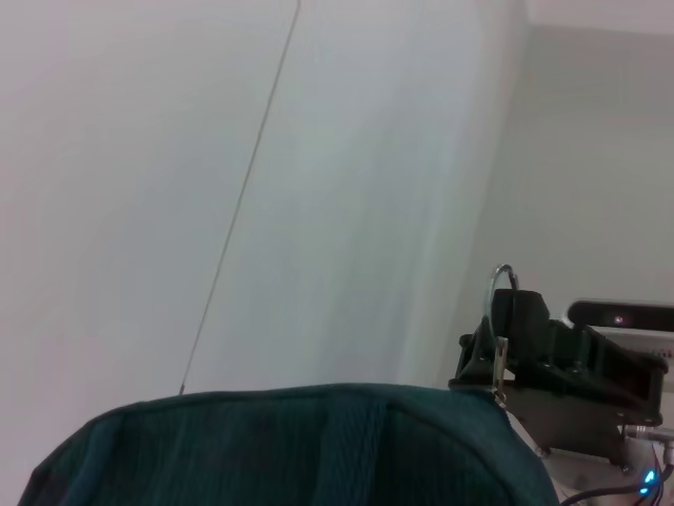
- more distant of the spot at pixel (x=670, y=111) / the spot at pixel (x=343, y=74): spot at pixel (x=670, y=111)
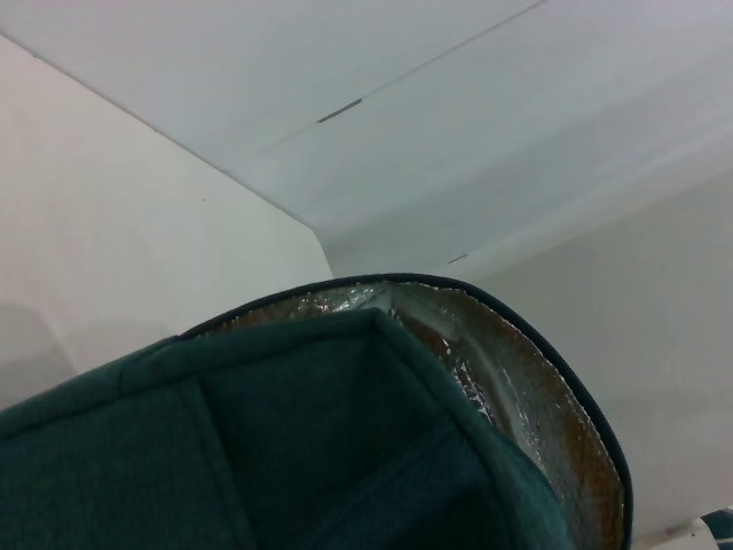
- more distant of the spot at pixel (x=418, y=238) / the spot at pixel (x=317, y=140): spot at pixel (x=418, y=238)
